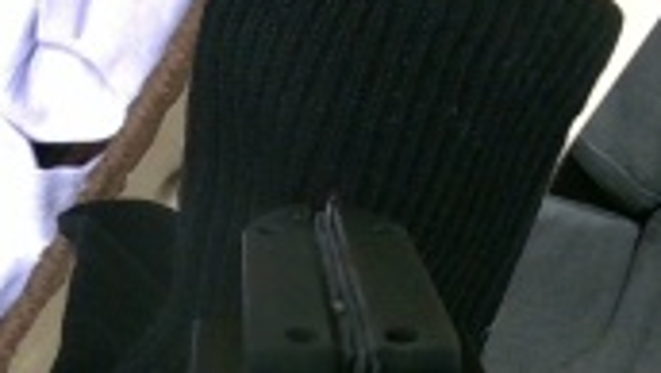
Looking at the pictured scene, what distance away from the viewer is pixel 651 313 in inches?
20.67

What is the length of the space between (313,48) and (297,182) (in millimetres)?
25

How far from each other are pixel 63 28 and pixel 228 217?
205mm

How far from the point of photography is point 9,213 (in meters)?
0.356

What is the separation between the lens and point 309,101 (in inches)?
6.19

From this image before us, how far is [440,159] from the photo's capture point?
0.160 metres

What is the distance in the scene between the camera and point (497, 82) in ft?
0.516

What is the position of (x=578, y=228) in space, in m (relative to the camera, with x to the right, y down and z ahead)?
(0.158, 0.028, 0.558)

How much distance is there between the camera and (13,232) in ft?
1.176

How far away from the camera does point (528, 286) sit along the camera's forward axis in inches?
21.06

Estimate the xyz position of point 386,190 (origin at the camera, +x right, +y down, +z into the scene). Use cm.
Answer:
(1.0, 0.1, 16.0)

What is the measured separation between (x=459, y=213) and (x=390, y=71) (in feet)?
0.105

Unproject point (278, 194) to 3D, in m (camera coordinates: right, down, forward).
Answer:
(-0.010, 0.002, 0.162)

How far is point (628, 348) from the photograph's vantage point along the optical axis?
1.713 feet

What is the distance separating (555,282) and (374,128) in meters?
0.408

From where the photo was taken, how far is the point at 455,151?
0.527ft

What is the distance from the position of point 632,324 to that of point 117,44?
0.360m
